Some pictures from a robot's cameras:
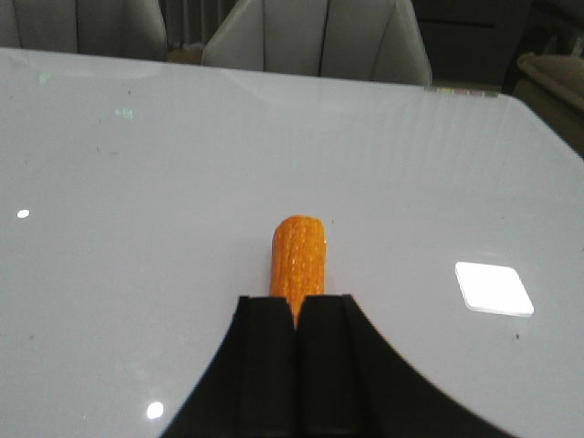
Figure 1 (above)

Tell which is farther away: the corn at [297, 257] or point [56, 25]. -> point [56, 25]
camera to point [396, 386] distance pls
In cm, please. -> 7.6
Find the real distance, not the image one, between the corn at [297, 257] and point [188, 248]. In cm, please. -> 11.8
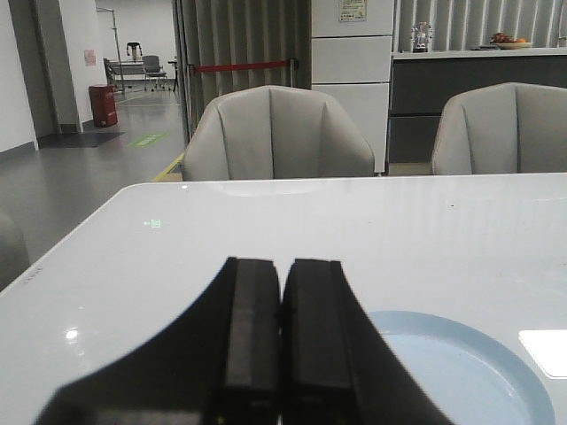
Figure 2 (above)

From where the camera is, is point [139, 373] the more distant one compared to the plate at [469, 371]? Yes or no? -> no
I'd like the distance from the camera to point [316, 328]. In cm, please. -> 8.5
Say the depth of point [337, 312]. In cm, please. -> 9.1
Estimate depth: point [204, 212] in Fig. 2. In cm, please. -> 76.6
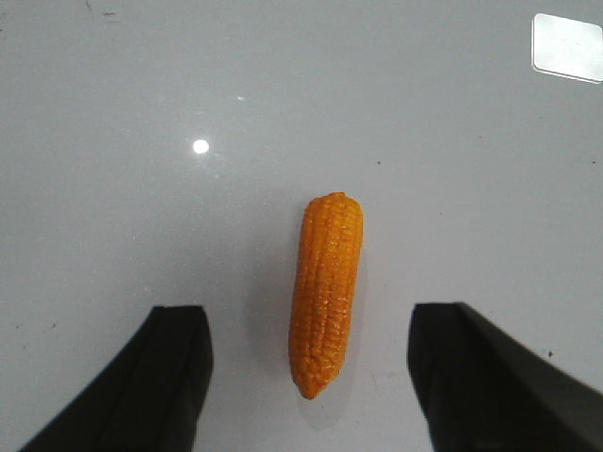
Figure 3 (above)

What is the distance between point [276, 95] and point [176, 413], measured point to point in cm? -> 35.1
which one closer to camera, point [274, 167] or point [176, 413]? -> point [176, 413]
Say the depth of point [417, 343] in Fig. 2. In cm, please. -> 40.5
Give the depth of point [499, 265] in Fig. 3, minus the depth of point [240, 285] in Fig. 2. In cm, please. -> 25.7
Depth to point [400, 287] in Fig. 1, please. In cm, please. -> 37.3
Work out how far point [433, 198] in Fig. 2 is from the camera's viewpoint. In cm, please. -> 78.5
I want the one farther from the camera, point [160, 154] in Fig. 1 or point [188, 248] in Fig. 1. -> point [160, 154] in Fig. 1
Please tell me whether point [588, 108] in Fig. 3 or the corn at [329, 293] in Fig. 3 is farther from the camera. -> point [588, 108] in Fig. 3
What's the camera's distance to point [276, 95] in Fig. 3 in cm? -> 40.4
